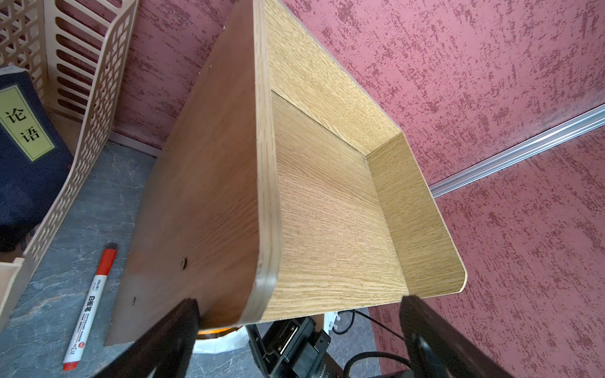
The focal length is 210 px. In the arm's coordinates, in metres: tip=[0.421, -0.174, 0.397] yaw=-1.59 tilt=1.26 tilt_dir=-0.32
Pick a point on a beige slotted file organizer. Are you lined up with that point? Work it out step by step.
Beige slotted file organizer: at (66, 40)
Going straight down, the gripper lands at: (229, 324)
Offset right in the image ~ -0.231 m
Offset up in the image ~ 0.307 m
Image right, in the arm's axes = (cos(yaw), sin(yaw)) = (cos(-1.59), sin(-1.59)) = (-0.019, -1.000)
Image up, in the arm's axes = (-sin(yaw), cos(yaw)) = (1.000, -0.019)
Move = offset right * image right + offset up * image up = -0.231 * (-0.019, -1.000) + 0.307 * (1.000, -0.019) = (0.311, 0.225) m
New position = tip + move = (0.421, -0.174) + (0.311, 0.225) = (0.732, 0.051) m
Distance to move = sqrt(0.311**2 + 0.225**2) = 0.384 m
Lined up (within 0.02 m)? 0.384 >= 0.02, so no
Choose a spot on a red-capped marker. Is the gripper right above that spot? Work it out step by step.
Red-capped marker: at (72, 358)
Going straight down, the gripper lands at: (229, 324)
Offset right in the image ~ -0.055 m
Offset up in the image ~ -0.011 m
Image right, in the arm's axes = (cos(yaw), sin(yaw)) = (cos(-1.59), sin(-1.59)) = (-0.019, -1.000)
Image up, in the arm's axes = (-sin(yaw), cos(yaw)) = (1.000, -0.019)
Move = offset right * image right + offset up * image up = -0.055 * (-0.019, -1.000) + (-0.011) * (1.000, -0.019) = (-0.010, 0.055) m
New position = tip + move = (0.421, -0.174) + (-0.010, 0.055) = (0.411, -0.119) m
Distance to move = sqrt((-0.010)**2 + 0.055**2) = 0.056 m
Lined up (within 0.02 m)? 0.056 >= 0.02, so no
